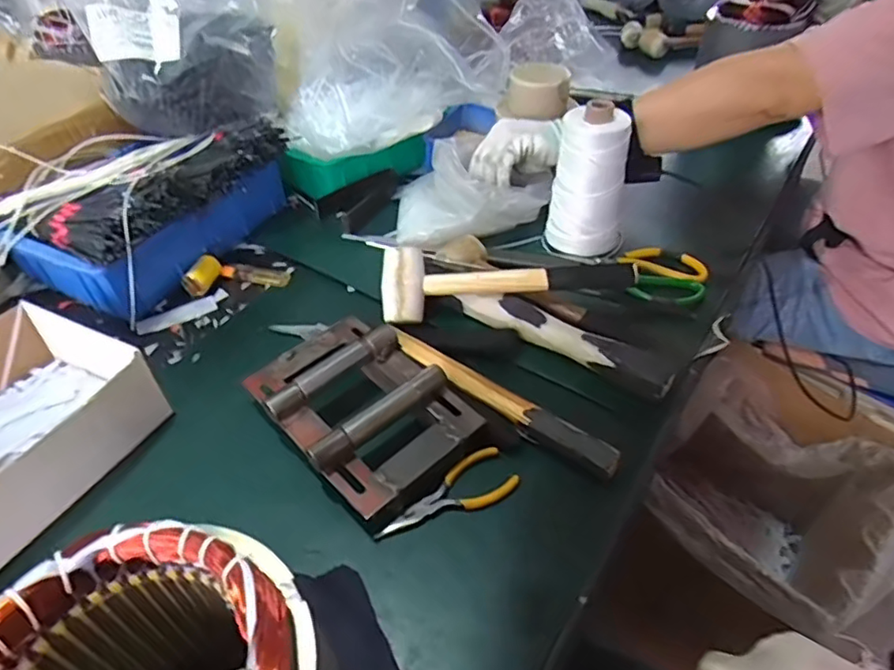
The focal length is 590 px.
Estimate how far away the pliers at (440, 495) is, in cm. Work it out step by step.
Edges: (386, 536), (512, 474)
Real size parallel to the image plane ≈ 11.4 cm
Size in the image = sqrt((512 - 386)^2 + (536 - 474)^2) = 140 px
Depth = focal length * real size / size in the image = 590 * 11.4 / 140 = 48.0 cm
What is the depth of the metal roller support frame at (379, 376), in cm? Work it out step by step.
Edges: (303, 341), (435, 488)
Real size parallel to the image plane ≈ 17.7 cm
Size in the image = sqrt((435 - 303)^2 + (488 - 341)^2) = 198 px
Depth = focal length * real size / size in the image = 590 * 17.7 / 198 = 52.7 cm
